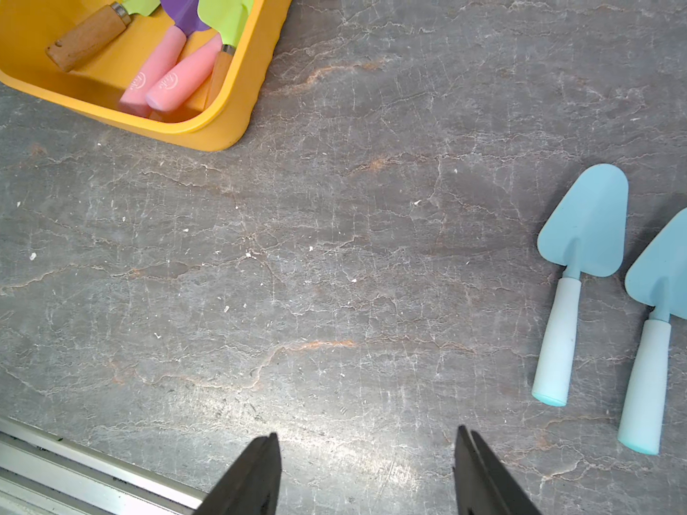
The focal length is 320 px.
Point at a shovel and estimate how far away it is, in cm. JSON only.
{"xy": [673, 276], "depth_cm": 28.2}
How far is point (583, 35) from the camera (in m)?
0.324
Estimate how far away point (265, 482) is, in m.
0.085
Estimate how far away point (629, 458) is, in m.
0.282
